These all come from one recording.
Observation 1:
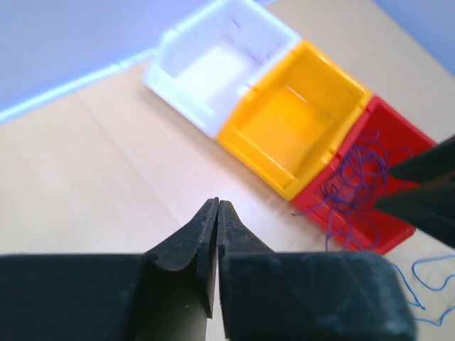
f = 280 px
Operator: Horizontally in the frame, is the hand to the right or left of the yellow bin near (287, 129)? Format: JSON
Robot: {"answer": "left"}
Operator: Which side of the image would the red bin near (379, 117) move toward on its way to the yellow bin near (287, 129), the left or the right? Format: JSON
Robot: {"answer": "left"}
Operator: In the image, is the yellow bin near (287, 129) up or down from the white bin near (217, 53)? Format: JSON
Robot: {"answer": "down"}
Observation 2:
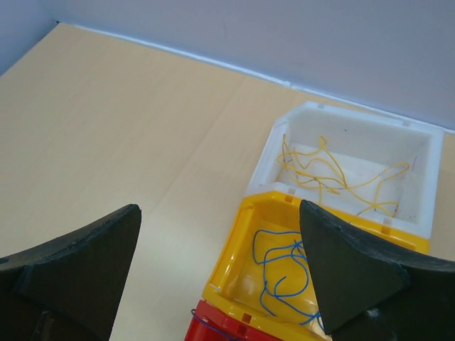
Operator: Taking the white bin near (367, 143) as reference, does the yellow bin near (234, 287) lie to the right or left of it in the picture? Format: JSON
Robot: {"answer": "left"}
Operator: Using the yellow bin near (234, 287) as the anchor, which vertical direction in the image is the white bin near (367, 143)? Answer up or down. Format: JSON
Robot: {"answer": "up"}
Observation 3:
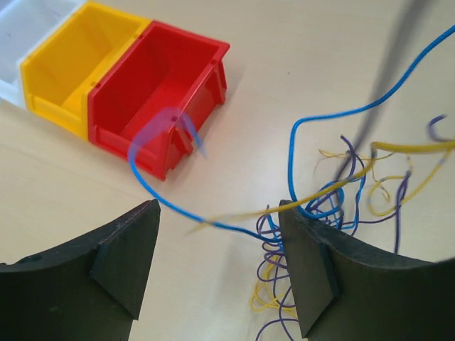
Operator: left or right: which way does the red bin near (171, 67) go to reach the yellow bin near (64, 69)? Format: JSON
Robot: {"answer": "left"}
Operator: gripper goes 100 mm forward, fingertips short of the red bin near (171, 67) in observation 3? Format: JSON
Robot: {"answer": true}
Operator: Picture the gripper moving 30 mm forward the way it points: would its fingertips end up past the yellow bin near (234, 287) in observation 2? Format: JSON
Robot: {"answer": true}
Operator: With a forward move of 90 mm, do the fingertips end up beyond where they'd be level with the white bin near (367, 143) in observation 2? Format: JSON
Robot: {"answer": false}
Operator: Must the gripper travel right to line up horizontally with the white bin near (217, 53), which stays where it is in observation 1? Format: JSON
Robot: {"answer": false}
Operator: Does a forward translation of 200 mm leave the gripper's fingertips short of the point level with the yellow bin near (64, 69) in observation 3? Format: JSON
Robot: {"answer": true}
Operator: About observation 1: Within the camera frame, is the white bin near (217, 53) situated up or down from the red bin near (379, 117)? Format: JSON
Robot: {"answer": "up"}
